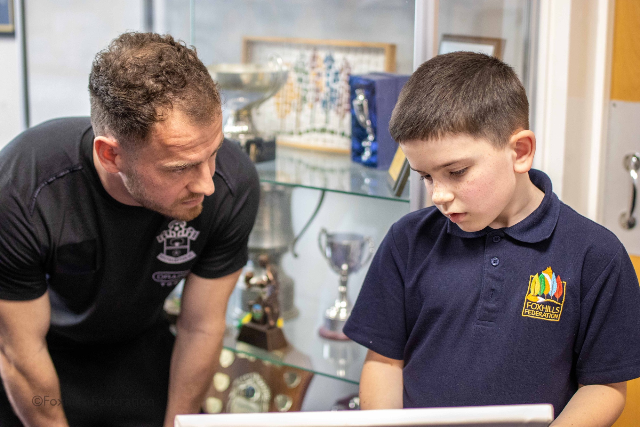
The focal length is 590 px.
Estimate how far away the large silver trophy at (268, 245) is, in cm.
169.1
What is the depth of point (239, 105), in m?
1.638
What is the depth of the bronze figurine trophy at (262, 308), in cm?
156.4
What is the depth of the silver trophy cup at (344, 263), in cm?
153.4
